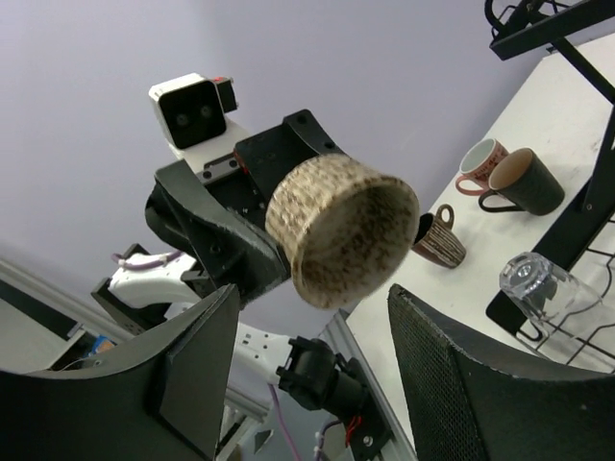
Does the cup stretch wider than 1.7 inches? Yes
the depth at the cup? 7.9 inches
